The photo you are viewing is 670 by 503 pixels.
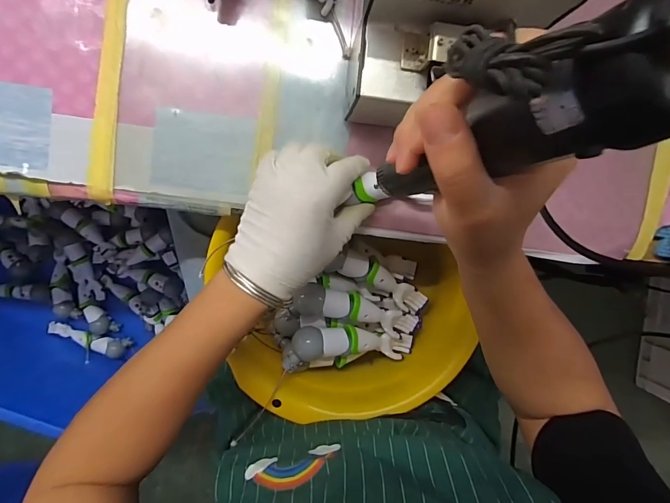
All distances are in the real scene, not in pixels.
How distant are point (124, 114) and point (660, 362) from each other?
1.572 metres

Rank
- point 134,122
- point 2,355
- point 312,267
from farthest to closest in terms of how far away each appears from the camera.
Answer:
point 2,355
point 134,122
point 312,267

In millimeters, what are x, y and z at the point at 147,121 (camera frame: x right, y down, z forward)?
(-163, -114, 323)

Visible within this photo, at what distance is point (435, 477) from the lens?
266mm

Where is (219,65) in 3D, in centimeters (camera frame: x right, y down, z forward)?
(-10.2, -16.4, 32.3)

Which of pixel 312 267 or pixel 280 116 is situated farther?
pixel 280 116

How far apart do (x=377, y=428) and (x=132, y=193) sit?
0.308m

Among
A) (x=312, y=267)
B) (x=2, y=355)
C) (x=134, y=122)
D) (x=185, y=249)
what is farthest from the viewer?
(x=2, y=355)

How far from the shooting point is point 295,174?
0.273 metres

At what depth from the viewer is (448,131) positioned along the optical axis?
143 millimetres

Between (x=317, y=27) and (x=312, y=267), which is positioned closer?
(x=312, y=267)

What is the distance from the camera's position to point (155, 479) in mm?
475

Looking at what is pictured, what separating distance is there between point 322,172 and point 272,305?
0.110 metres

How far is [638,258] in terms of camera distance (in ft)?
1.290

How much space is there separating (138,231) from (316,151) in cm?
57.0

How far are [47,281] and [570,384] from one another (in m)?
0.878

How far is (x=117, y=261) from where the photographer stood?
28.45 inches

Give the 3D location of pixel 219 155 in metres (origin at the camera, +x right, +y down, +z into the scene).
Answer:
(-0.104, -0.087, 0.333)

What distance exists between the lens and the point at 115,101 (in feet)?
1.046

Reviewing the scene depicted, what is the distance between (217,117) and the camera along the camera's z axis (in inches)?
12.91

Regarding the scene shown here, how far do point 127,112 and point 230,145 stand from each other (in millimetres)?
90

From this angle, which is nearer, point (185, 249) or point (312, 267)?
point (312, 267)

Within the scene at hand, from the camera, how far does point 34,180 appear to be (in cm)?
32.1
